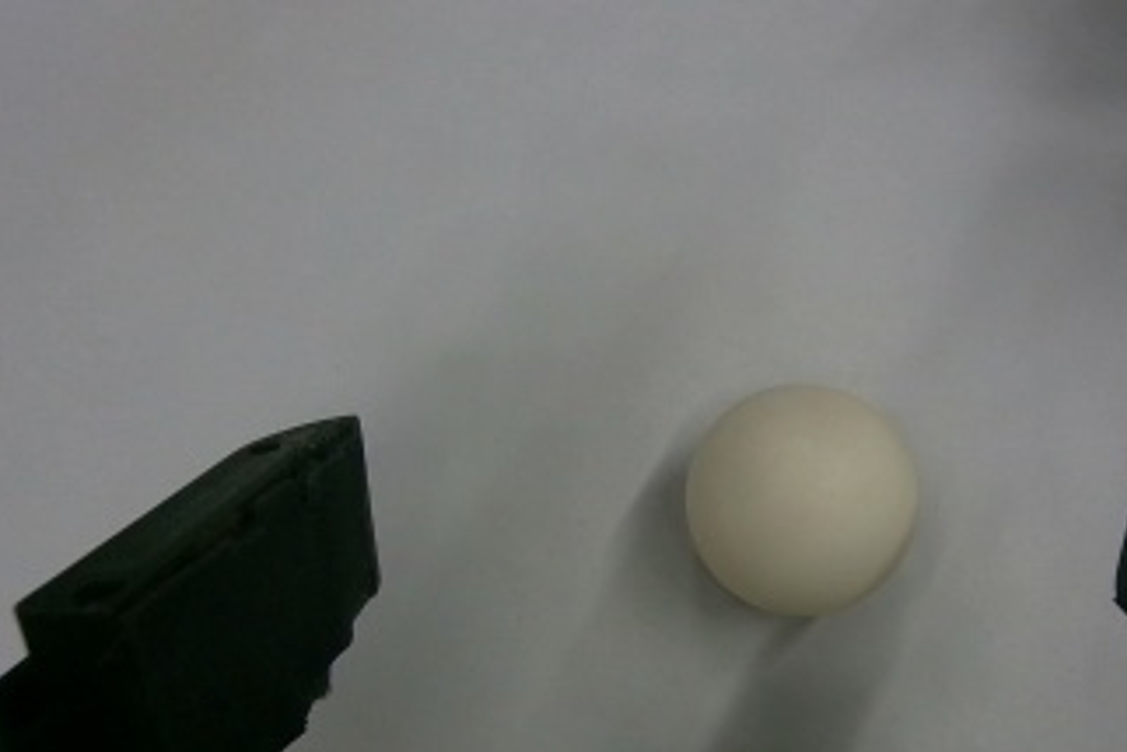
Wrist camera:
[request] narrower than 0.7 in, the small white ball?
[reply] No
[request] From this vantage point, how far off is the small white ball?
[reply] 4.7 in
